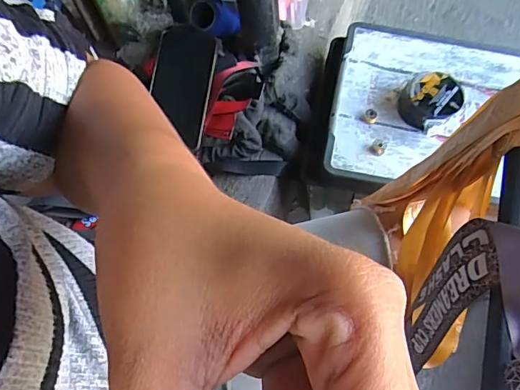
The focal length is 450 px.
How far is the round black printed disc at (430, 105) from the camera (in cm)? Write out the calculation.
Edges: (397, 102), (464, 102)
Real size ≈ 9.4 cm
Size in the image = 464 - 397 = 67 px
Depth = focal length × real size / size in the image = 450 × 9.4 / 67 = 63.1 cm
